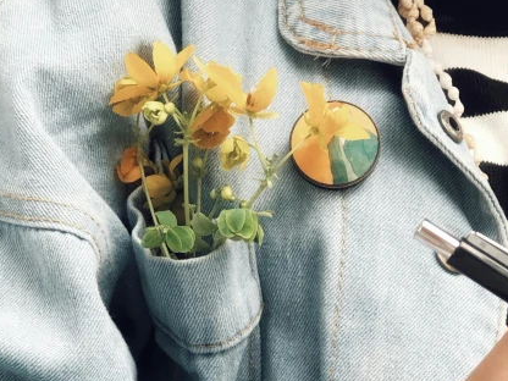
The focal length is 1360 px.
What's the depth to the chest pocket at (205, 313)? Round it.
Estimated at 23 in.
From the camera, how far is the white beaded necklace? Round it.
27 in or so.
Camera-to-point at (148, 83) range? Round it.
22 in.
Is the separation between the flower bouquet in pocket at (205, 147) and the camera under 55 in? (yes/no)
Yes.
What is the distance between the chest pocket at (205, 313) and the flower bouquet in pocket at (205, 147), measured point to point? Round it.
Around 3 in.
